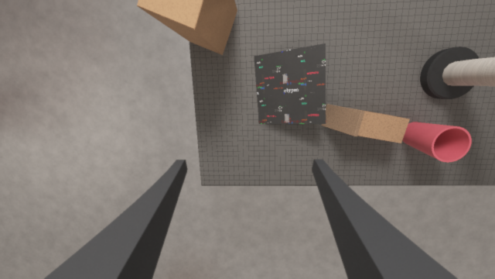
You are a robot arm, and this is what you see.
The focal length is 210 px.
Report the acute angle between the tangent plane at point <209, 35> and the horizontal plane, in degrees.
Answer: 90
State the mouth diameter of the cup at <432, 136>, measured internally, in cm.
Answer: 5.3
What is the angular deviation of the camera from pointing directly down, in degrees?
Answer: 14
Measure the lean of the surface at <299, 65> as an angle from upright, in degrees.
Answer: 65
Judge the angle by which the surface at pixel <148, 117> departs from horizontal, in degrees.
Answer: 0
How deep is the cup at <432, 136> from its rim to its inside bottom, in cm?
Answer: 8.3
